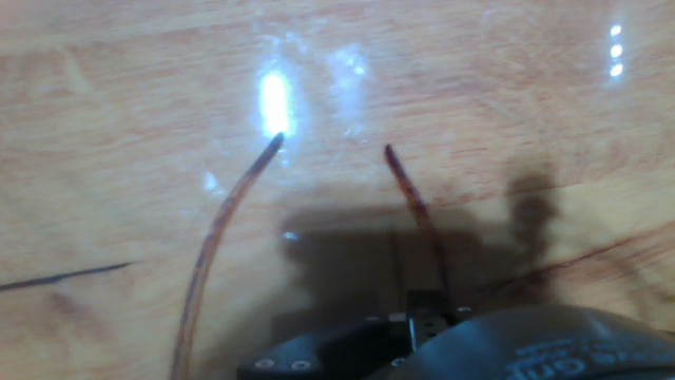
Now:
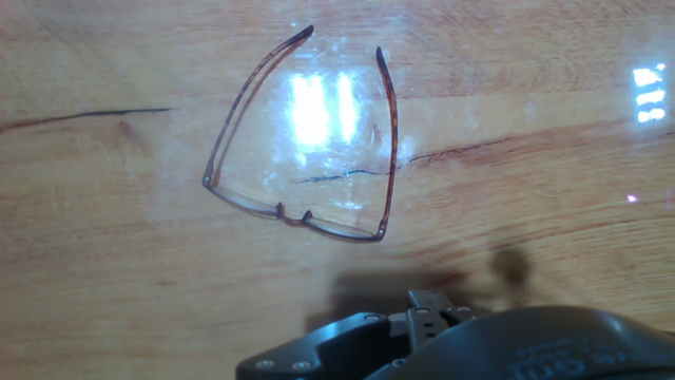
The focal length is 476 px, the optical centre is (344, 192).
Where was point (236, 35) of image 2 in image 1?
[219, 137]
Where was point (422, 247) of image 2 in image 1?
out of view
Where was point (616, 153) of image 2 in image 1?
out of view
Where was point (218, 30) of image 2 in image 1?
[190, 132]
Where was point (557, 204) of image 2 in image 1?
out of view
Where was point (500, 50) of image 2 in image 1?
[610, 114]
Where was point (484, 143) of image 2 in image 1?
[599, 249]
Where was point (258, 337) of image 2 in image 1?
out of view
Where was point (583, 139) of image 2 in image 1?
out of view
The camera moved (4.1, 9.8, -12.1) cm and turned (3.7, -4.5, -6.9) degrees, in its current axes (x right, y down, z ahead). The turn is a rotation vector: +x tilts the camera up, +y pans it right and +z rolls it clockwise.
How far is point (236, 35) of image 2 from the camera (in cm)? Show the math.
In image 1: (219, 137)
Lens distortion: small
Without the rotation = (219, 137) rotated by (-3.7, 4.5, 6.9) degrees = (264, 157)
Disparity in y = 157 - 35 = 122 px
Pixels from centre = 157 - 192 = -35 px
Depth = (focal length · move down - pixels from centre · move ahead) / disparity = (476 · 9.8 - (-35) · (-12.1)) / 122 = (4664.8 - 423.5) / 122 = 4241.3 / 122 = 34.8 cm
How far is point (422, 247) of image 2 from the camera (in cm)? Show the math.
In image 1: out of view, so can't triangulate
Estimated depth ≈ 35.5 cm
